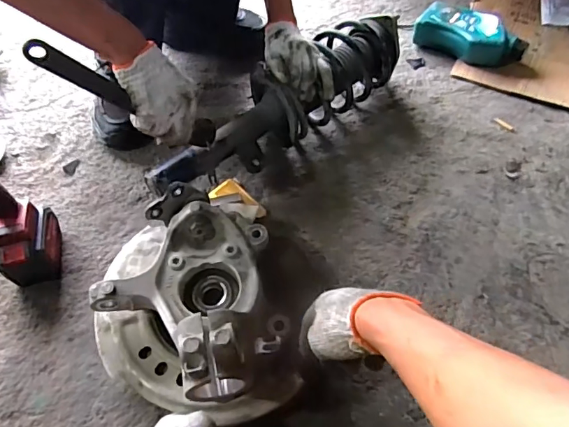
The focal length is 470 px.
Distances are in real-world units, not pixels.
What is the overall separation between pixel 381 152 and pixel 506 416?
2.288 ft

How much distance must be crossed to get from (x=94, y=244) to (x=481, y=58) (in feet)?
2.80

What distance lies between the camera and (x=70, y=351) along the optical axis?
0.69m

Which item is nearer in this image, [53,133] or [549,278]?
[549,278]

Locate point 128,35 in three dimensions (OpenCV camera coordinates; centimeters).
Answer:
(-19.1, -21.4, 57.4)

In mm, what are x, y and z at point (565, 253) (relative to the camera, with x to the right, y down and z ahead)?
(446, 65, 755)

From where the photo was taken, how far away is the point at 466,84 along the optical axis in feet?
3.26

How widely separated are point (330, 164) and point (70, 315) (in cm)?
51.6

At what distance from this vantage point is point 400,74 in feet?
3.33

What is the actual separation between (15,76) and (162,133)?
60.8 cm

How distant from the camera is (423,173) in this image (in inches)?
34.09

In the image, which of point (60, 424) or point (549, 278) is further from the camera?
point (549, 278)

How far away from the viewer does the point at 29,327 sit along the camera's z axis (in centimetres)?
71.1

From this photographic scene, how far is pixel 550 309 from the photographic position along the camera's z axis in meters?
0.70

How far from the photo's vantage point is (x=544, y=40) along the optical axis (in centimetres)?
105.4

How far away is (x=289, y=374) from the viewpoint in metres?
0.60

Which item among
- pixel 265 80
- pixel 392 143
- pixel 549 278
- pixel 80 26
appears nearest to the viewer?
pixel 80 26

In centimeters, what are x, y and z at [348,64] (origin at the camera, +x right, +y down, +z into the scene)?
(11.2, -26.3, 84.7)

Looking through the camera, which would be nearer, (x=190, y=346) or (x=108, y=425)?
(x=190, y=346)

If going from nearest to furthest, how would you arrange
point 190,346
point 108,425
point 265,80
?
point 190,346 → point 108,425 → point 265,80

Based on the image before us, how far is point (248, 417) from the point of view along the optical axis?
0.58m

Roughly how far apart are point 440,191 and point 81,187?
651mm

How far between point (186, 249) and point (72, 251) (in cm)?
25.1
